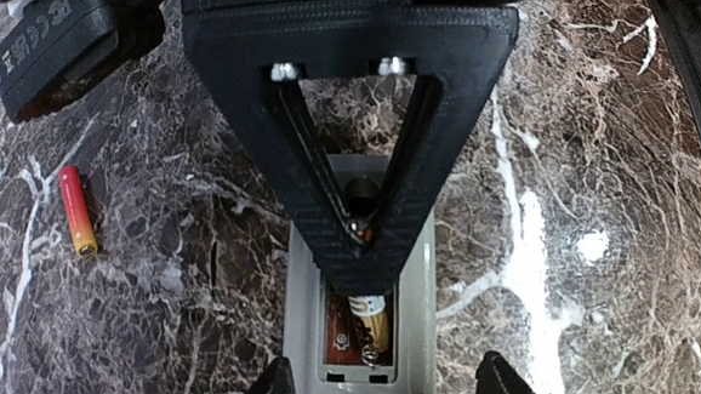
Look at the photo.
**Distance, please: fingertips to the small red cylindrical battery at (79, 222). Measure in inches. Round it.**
6 inches

